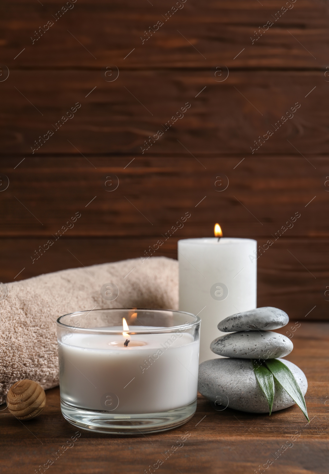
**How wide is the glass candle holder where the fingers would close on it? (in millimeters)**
99

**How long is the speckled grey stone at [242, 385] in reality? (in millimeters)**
82

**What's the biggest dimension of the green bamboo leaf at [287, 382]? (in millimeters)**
56

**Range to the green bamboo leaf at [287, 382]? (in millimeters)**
500

